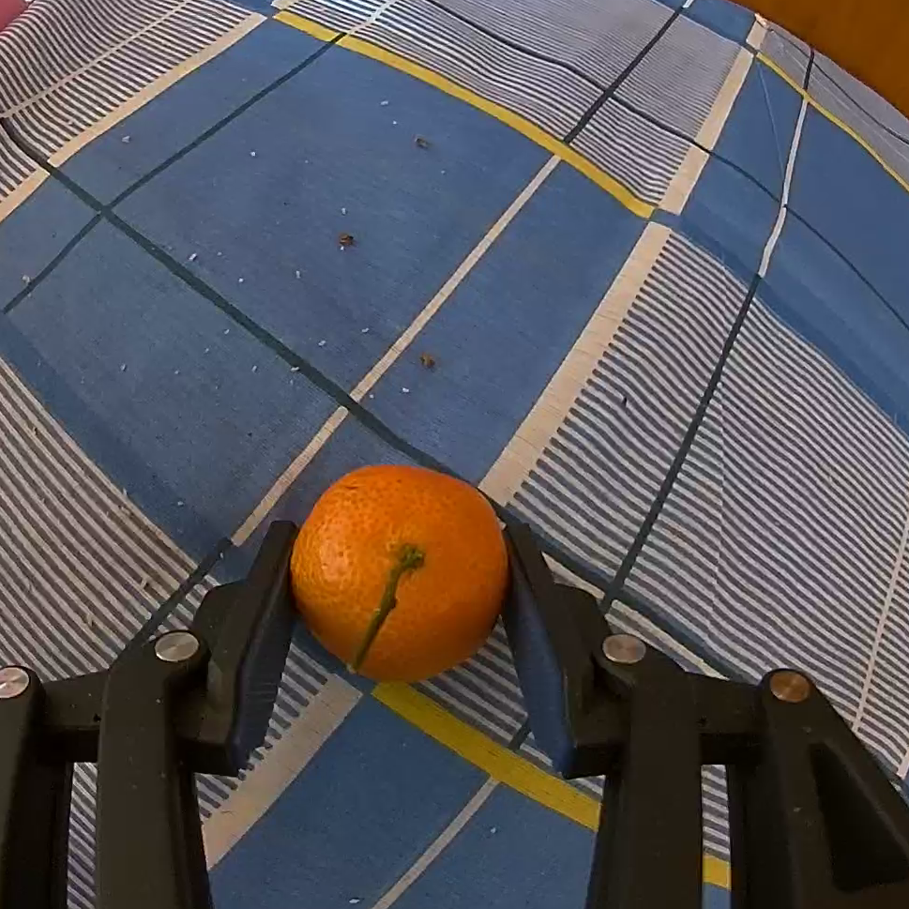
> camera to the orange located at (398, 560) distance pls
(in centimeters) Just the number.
9.2
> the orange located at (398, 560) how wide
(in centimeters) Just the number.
3.9
